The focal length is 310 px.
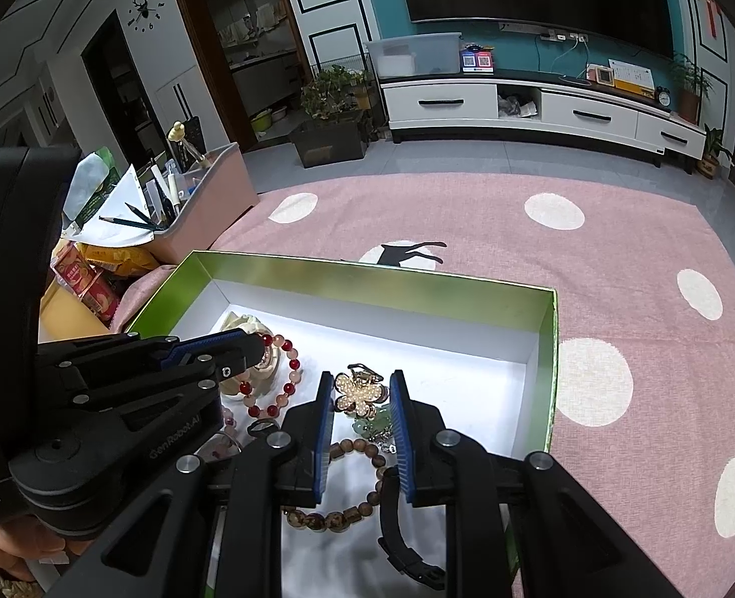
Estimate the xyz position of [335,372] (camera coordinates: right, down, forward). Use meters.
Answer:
(-0.022, 0.052, 0.213)

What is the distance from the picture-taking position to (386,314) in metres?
0.198

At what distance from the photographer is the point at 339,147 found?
153.7 centimetres

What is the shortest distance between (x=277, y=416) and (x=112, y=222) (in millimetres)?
320

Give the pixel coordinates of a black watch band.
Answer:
[399, 543]

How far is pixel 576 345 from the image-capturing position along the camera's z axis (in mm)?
184

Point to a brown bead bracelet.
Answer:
(338, 515)

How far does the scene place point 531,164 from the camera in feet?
4.003

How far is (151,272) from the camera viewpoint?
34.1cm

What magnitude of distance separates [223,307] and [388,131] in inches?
67.13

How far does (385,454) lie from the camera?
0.166 metres

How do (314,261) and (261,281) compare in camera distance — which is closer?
(314,261)

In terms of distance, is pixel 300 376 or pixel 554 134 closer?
pixel 300 376

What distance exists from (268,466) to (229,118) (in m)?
2.764

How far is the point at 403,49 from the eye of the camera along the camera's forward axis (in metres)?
1.178

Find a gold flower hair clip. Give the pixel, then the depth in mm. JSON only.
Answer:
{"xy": [359, 397], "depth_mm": 116}

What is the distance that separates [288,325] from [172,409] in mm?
171

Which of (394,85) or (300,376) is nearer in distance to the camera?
(300,376)

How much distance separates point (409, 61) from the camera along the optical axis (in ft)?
4.024

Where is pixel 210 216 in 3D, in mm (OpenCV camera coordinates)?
(-213, -112, 370)
